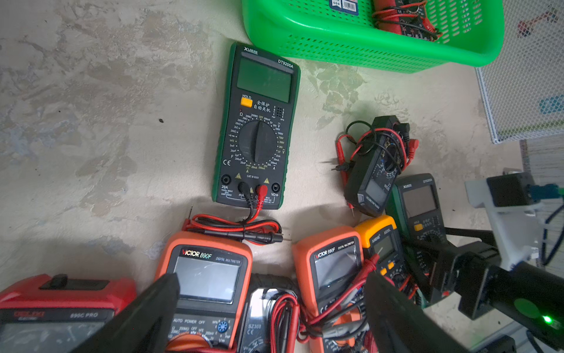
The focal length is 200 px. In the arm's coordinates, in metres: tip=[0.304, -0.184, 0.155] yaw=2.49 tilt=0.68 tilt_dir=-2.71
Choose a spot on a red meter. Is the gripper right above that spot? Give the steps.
Red meter: pixel (53, 311)
Going straight down, the gripper lands at: (237, 241)
Gap right in the image: about -0.124 m
Gap up in the image: about -0.033 m
Image right, in the arm's axes = (cos(yaw), sin(yaw)) = (cos(2.49), sin(2.49)) = (-0.795, 0.606)
Image up, in the arm's axes = (-sin(yaw), cos(yaw)) = (-0.606, -0.795)
Move = gap right * image right + gap up * image up = -0.124 * (-0.795, 0.606) + (-0.033) * (-0.606, -0.795) = (0.119, -0.049) m
Target = tip + move = (0.304, -0.184) + (0.119, -0.049) = (0.423, -0.233) m
Distance to move = sqrt(0.119^2 + (-0.049)^2) = 0.129 m
Lined up (within 0.02 m)? 0.129 >= 0.02, so no
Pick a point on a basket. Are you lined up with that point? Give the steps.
Basket: pixel (296, 28)
Going straight down, the gripper lands at: (237, 241)
Gap right in the image: about 0.034 m
Gap up in the image: about 0.167 m
Image right, in the arm's axes = (cos(yaw), sin(yaw)) = (cos(2.49), sin(2.49)) = (-0.795, 0.606)
Image up, in the arm's axes = (-sin(yaw), cos(yaw)) = (-0.606, -0.795)
Move = gap right * image right + gap up * image up = 0.034 * (-0.795, 0.606) + 0.167 * (-0.606, -0.795) = (-0.128, -0.112) m
Target = tip + move = (0.304, -0.184) + (-0.128, -0.112) = (0.176, -0.296) m
Distance to move = sqrt((-0.128)^2 + (-0.112)^2) = 0.170 m
Lined up (within 0.02 m)? 0.170 >= 0.02, so no
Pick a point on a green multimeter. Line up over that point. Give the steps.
Green multimeter: pixel (263, 77)
Going straight down, the gripper lands at: (237, 241)
Gap right in the image: about 0.027 m
Gap up in the image: about 0.163 m
Image right, in the arm's axes = (cos(yaw), sin(yaw)) = (cos(2.49), sin(2.49)) = (-0.795, 0.606)
Image up, in the arm's axes = (-sin(yaw), cos(yaw)) = (-0.606, -0.795)
Move = gap right * image right + gap up * image up = 0.027 * (-0.795, 0.606) + 0.163 * (-0.606, -0.795) = (-0.120, -0.113) m
Target = tip + move = (0.304, -0.184) + (-0.120, -0.113) = (0.184, -0.297) m
Distance to move = sqrt((-0.120)^2 + (-0.113)^2) = 0.165 m
Already lined up (within 0.02 m)? 0.165 >= 0.02, so no
